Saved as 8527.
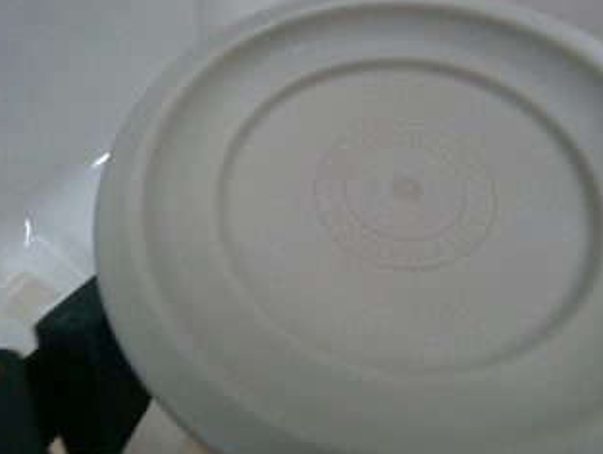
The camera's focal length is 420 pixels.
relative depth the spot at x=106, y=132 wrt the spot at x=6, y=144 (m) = 0.028
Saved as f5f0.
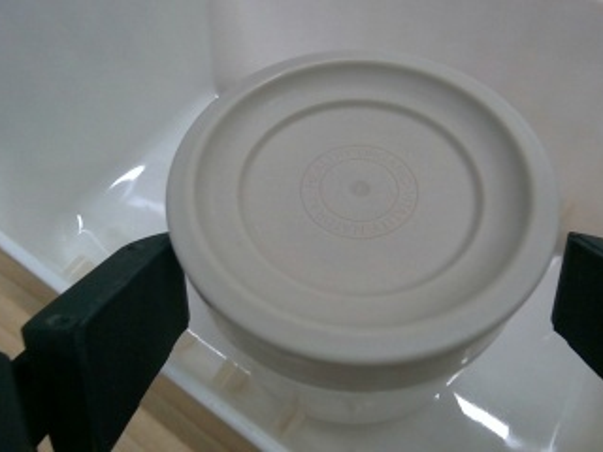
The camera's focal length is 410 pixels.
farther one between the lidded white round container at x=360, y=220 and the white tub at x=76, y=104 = white tub
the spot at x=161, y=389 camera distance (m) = 0.153
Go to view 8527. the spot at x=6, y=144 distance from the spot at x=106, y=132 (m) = 0.035
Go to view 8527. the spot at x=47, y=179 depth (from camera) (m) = 0.160
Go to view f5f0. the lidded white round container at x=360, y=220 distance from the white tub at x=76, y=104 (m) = 0.144
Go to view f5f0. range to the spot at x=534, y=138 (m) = 0.085
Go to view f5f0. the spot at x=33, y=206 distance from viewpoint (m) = 0.170
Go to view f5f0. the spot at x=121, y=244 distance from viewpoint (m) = 0.186
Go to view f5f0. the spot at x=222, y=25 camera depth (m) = 0.205
